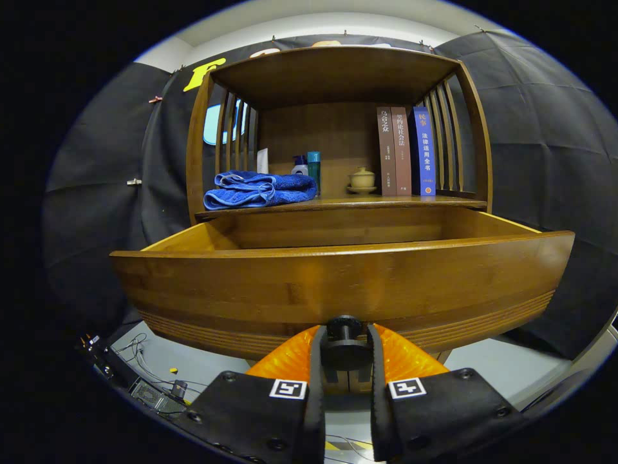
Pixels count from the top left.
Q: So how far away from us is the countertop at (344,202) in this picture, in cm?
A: About 31.2cm.
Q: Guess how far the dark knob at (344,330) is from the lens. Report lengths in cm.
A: It's 12.7cm away.
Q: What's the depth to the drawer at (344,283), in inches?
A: That's 5.2in.
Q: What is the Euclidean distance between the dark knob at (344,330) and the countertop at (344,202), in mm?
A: About 227mm, straight-line.
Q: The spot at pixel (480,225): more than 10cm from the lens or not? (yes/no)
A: yes
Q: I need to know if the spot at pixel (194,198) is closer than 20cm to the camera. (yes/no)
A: no
